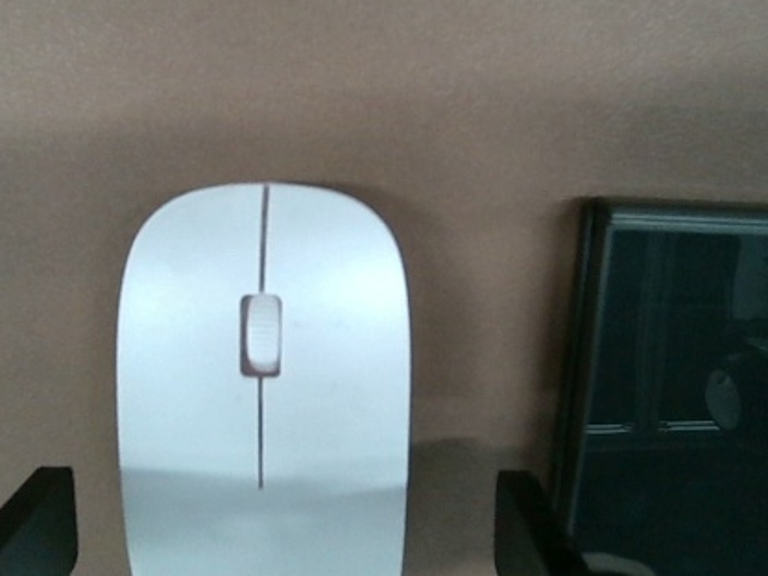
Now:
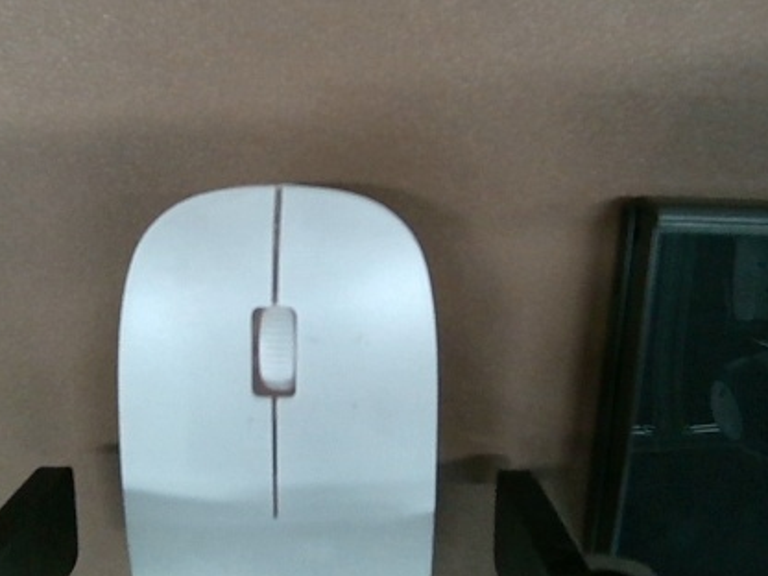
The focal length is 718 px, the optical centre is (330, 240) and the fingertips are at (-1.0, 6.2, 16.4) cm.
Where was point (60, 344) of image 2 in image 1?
[60, 329]
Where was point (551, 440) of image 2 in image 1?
[516, 422]
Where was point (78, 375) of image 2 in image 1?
[78, 359]
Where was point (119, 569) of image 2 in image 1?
[115, 544]
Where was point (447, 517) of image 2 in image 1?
[419, 492]
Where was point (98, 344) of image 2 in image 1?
[97, 330]
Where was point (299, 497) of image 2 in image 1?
[281, 469]
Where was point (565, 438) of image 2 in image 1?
[530, 421]
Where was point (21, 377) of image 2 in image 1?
[23, 361]
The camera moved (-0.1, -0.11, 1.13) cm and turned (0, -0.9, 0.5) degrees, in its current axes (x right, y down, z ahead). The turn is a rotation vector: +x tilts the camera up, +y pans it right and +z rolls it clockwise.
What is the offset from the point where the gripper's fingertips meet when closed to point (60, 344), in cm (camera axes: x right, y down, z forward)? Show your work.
In image 1: (60, 329)
Lens distortion: small
With the camera's turn undone = (60, 329) rotated by (0, 0.9, -0.5) degrees = (74, 331)
Parallax in x = 74 - 60 = 14 px
Pixels from centre = 74 - 330 = -256 px
Depth = (focal length × move right - pixels from centre × move ahead) / parallax = (718 × (-0.1) - (-256) × 1.13) / 14 = (-71.8 - (-289.28)) / 14 = 217.48 / 14 = 15.5 cm
Right of the camera = (x - centre x) × depth / focal length = (60 - 330) × 15.5 / 718 = -5.8 cm
Down from the camera = (y - centre y) × depth / focal length = (344 - 240) × 15.5 / 718 = 2.2 cm
Offset = (right, down, depth) - fingertips = (-5.8, 2.2, 15.5) - (-1.0, 6.2, 16.4) = (-4.8, -4.0, -0.9) cm
If I closed now, would that point be between the fingertips? no
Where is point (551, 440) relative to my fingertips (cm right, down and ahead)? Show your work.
In image 1: (516, 422)
Lens distortion: small
With the camera's turn undone = (516, 422) rotated by (0, 0.9, -0.5) degrees = (530, 421)
Parallax in x = 530 - 551 = -21 px
Pixels from centre = 530 - 330 = 200 px
Depth = (focal length × move right - pixels from centre × move ahead) / parallax = (718 × (-0.1) - 200 × 1.13) / (-21) = (-71.8 - 226) / (-21) = -297.8 / (-21) = 14.2 cm
Right of the camera = (x - centre x) × depth / focal length = (551 - 330) × 14.2 / 718 = 4.4 cm
Down from the camera = (y - centre y) × depth / focal length = (440 - 240) × 14.2 / 718 = 4.0 cm
Offset = (right, down, depth) - fingertips = (4.4, 4.0, 14.2) - (-1.0, 6.2, 16.4) = (5.4, -2.2, -2.2) cm
If I closed now, would that point be between the fingertips? no
